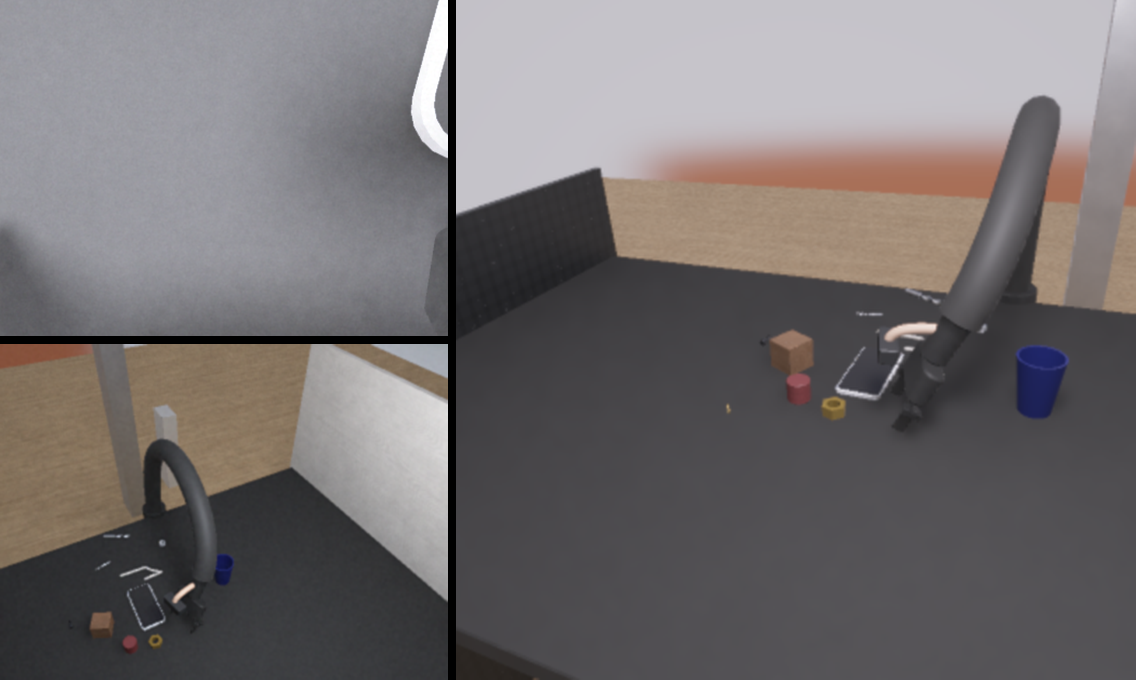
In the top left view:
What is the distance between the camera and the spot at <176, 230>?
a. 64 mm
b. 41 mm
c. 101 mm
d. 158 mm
c. 101 mm
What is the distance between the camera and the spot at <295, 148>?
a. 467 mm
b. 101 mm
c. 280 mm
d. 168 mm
b. 101 mm
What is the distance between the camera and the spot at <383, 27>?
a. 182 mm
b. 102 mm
b. 102 mm
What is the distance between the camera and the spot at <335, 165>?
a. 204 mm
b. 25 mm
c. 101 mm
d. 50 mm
c. 101 mm
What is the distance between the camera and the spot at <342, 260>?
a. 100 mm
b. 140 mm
a. 100 mm
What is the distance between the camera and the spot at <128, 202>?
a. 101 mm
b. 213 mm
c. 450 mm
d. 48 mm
a. 101 mm
